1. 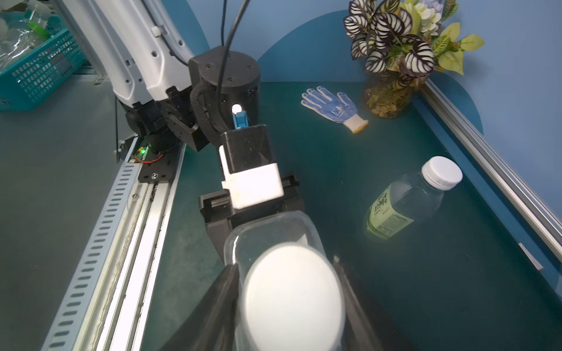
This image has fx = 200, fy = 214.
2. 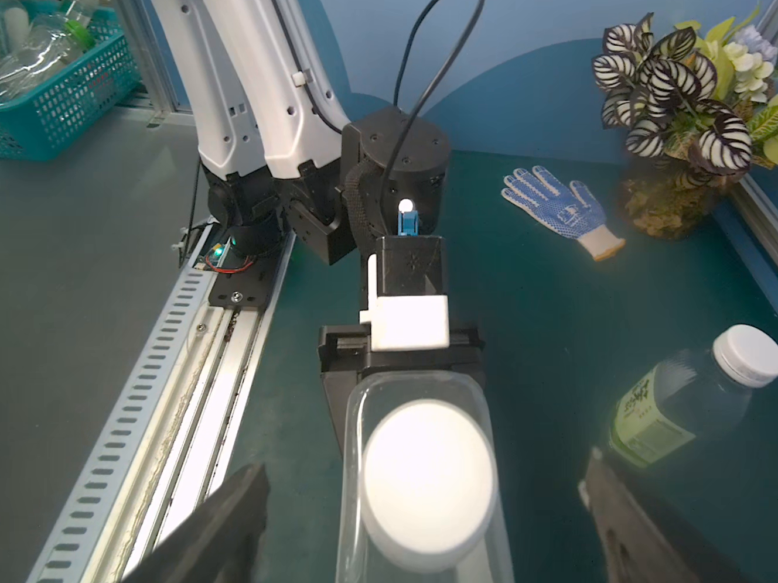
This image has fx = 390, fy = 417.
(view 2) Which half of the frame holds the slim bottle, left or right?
right
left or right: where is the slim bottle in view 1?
right
